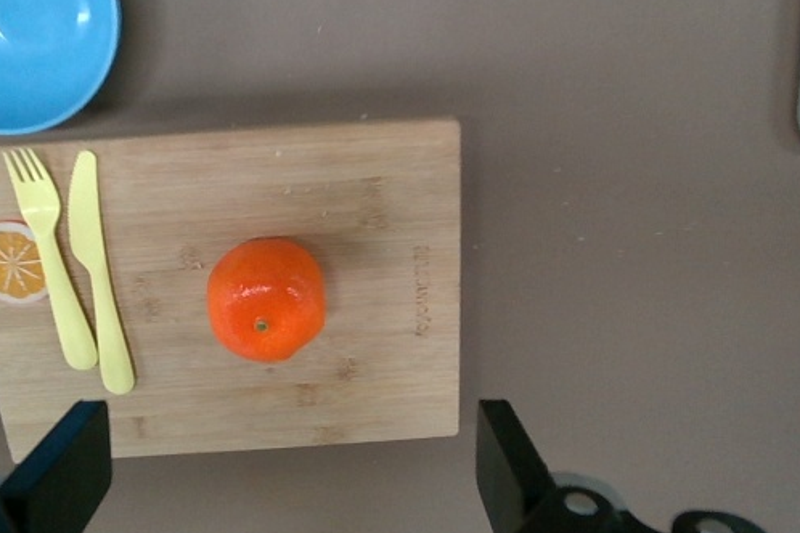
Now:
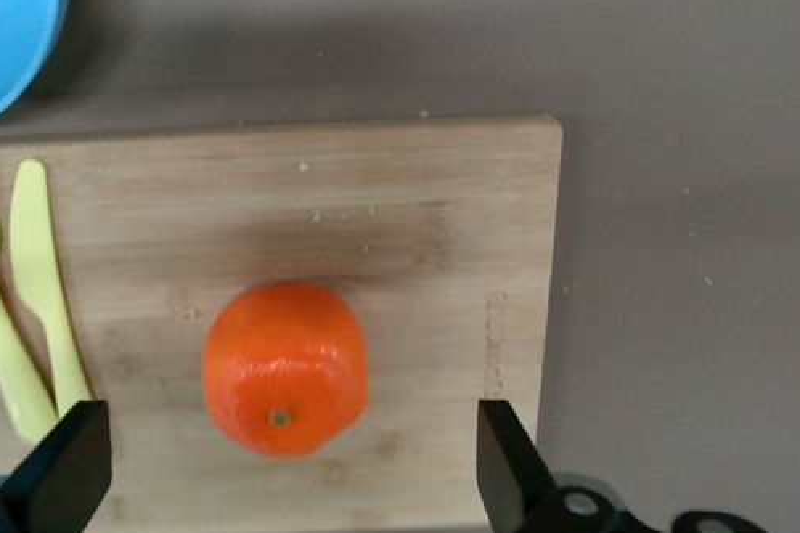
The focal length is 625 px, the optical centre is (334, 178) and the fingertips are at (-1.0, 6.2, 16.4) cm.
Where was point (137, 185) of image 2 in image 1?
[160, 169]
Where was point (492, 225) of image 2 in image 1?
[414, 195]
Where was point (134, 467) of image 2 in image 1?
[152, 393]
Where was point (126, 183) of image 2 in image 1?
[152, 167]
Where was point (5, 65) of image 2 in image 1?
[73, 84]
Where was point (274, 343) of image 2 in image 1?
[257, 275]
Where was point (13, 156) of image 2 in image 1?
[73, 149]
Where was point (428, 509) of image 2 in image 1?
[379, 426]
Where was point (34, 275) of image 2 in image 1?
[84, 237]
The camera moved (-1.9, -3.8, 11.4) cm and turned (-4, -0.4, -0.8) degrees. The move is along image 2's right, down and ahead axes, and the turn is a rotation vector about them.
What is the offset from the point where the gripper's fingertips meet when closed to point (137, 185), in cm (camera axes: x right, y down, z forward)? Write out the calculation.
Match in image 1: (160, 169)
Lens distortion: small
Without the rotation = (160, 169) rotated by (4, 0.4, 0.8) degrees = (165, 123)
Disparity in y = 123 - 185 = -62 px
Pixels from centre = 123 - 178 = -55 px
Depth = (focal length * move down - pixels from centre * move ahead) / disparity = (625 * (-3.8) - (-55) * 11.4) / (-62) = (-2375 - (-627)) / (-62) = -1748 / (-62) = 28.2 cm
Right of the camera = (x - centre x) * depth / focal length = (137 - 334) * 28.2 / 625 = -8.9 cm
Down from the camera = (y - centre y) * depth / focal length = (185 - 178) * 28.2 / 625 = 0.3 cm
From the fingertips = (right, down, depth) - fingertips = (-8.9, 0.3, 28.2) - (-1.0, 6.2, 16.4) = (-7.9, -5.9, 11.8) cm
If I closed now, would that point be between the fingertips? no
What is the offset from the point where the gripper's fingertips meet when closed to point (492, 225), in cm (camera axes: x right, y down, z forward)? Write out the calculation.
Match in image 1: (414, 195)
Lens distortion: small
Without the rotation = (414, 195) rotated by (4, 0.4, 0.8) degrees = (419, 152)
Disparity in x = 419 - 492 = -73 px
Pixels from centre = 419 - 334 = 85 px
Depth = (focal length * move right - pixels from centre * move ahead) / disparity = (625 * (-1.9) - 85 * 11.4) / (-73) = (-1187.5 - 969) / (-73) = -2156.5 / (-73) = 29.5 cm
Right of the camera = (x - centre x) * depth / focal length = (492 - 334) * 29.5 / 625 = 7.5 cm
Down from the camera = (y - centre y) * depth / focal length = (225 - 178) * 29.5 / 625 = 2.2 cm
From the fingertips = (right, down, depth) - fingertips = (7.5, 2.2, 29.5) - (-1.0, 6.2, 16.4) = (8.5, -4.0, 13.1) cm
If I closed now, would that point be between the fingertips? no
